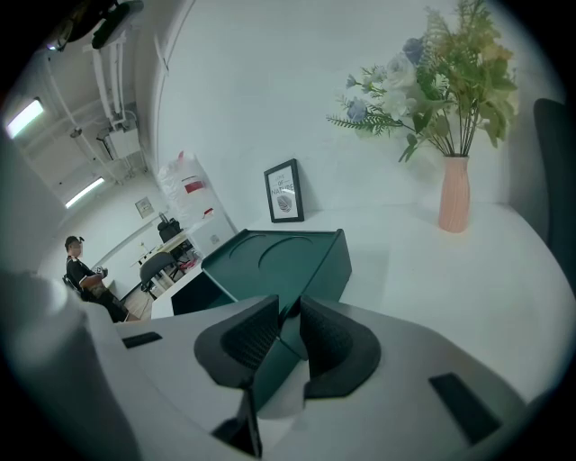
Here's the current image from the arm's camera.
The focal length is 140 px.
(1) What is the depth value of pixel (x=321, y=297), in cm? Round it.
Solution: 14
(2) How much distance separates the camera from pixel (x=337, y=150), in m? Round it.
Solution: 0.33
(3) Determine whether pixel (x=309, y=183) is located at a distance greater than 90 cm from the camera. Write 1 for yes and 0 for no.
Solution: 0
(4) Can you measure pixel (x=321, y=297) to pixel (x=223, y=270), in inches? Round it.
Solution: 6
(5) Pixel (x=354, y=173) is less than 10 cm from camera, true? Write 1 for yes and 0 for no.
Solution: 0
